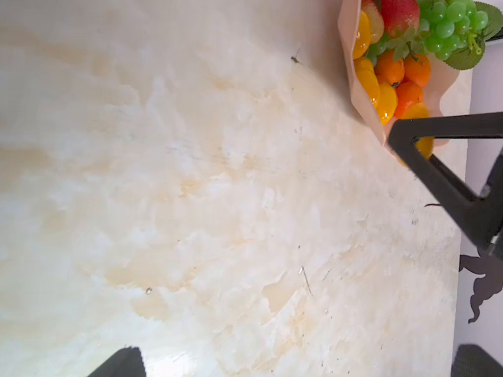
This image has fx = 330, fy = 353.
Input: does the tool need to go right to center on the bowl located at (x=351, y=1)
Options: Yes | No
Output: Yes
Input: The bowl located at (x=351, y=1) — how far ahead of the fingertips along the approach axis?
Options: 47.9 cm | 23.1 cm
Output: 23.1 cm
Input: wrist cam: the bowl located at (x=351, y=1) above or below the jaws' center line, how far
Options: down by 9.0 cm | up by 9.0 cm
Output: up by 9.0 cm
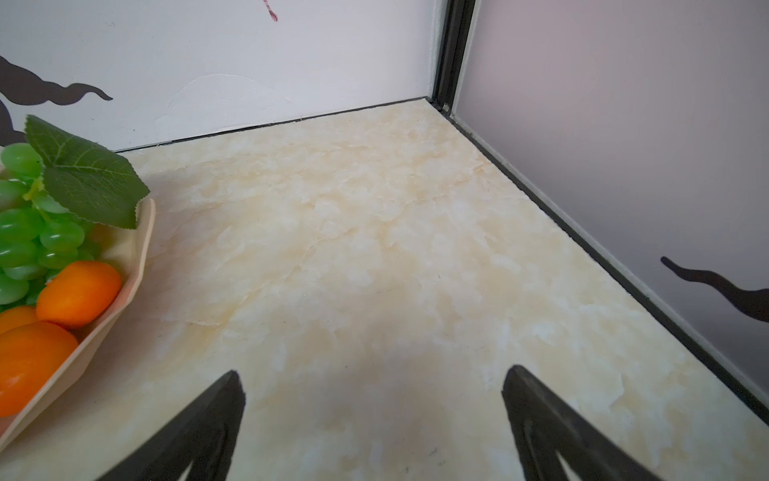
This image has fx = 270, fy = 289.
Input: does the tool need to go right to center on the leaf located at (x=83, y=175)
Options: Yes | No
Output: No
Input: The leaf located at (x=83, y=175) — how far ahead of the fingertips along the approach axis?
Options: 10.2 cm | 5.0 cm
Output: 10.2 cm
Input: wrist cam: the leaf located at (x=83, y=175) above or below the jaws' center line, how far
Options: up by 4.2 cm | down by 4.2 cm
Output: up by 4.2 cm
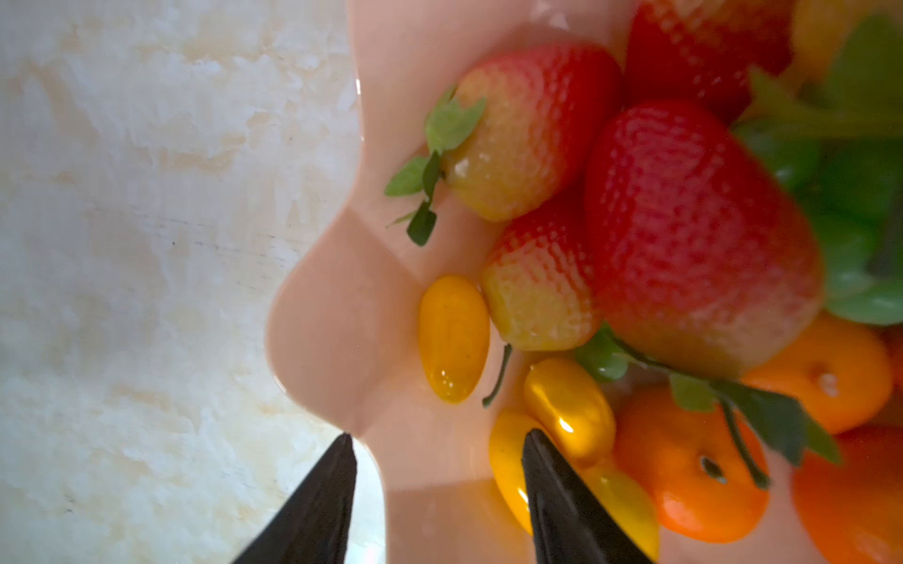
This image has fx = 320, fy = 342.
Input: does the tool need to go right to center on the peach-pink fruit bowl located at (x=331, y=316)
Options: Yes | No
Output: No
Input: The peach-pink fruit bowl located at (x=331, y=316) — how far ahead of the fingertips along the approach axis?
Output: 1.8 cm.
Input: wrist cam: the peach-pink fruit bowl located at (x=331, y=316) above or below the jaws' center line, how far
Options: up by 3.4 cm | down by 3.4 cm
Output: up by 3.4 cm
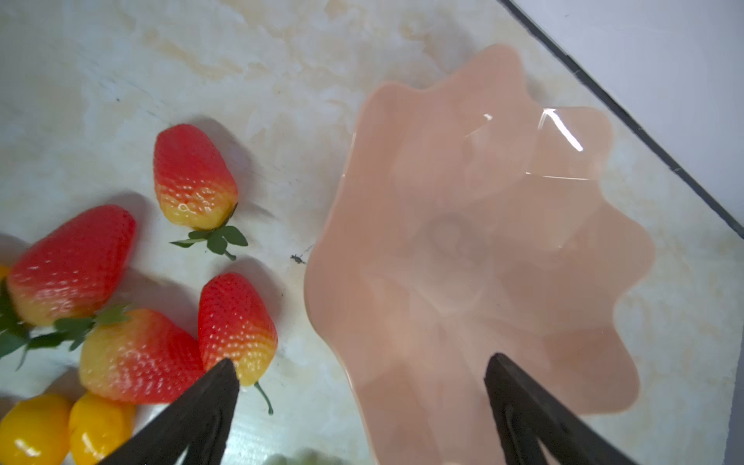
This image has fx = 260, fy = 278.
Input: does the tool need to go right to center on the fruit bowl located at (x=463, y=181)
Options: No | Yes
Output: Yes
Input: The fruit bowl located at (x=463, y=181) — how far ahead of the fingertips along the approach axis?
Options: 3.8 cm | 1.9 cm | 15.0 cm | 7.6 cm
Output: 15.0 cm
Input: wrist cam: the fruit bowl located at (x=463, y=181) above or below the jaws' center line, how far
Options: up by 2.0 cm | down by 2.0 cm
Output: up by 2.0 cm
